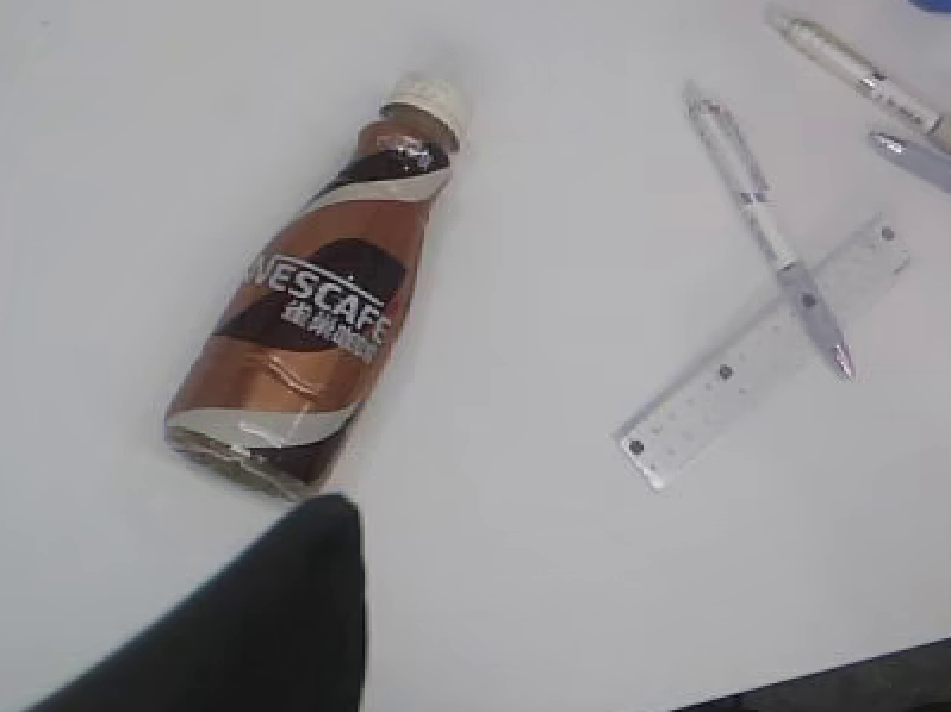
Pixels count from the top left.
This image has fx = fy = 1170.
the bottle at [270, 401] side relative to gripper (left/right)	Left
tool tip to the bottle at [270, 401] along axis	0.241 metres
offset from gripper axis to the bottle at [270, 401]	Left: 0.127 metres and down: 0.106 metres
